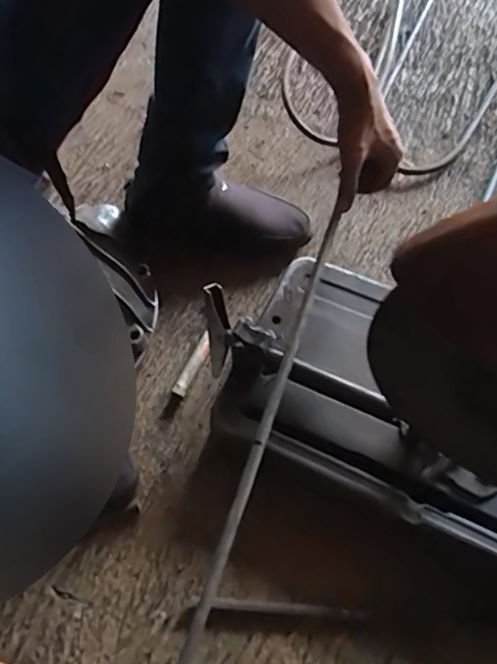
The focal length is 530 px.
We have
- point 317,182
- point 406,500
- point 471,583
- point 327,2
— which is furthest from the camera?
point 317,182

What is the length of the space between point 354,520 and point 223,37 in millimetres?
590

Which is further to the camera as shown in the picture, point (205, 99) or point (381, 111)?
point (205, 99)

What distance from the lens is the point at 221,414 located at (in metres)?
0.59

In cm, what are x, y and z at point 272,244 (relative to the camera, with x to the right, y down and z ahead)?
(3.4, -12.2, 74.0)

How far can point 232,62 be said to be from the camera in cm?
59.1

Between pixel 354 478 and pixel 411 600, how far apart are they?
0.19 metres

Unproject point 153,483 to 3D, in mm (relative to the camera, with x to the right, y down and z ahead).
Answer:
(-113, 181, 624)

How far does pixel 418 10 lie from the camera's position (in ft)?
3.35

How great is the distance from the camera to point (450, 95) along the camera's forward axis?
916 millimetres

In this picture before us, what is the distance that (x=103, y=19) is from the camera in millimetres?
609

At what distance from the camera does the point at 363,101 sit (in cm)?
53.7

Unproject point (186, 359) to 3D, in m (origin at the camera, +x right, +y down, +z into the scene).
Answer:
(-0.083, 0.037, 0.702)

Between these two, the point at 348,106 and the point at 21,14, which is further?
the point at 21,14

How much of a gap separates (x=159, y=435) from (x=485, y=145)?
68.2cm

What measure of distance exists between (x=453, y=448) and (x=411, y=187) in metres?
0.53

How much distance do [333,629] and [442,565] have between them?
0.16 meters

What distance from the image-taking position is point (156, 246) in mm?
740

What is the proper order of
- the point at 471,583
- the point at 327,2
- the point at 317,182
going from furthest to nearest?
the point at 317,182, the point at 471,583, the point at 327,2

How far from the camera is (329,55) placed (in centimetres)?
49.4

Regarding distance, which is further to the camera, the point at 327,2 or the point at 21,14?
the point at 21,14

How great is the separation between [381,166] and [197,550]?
48.2 centimetres

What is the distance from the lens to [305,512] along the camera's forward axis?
2.219ft
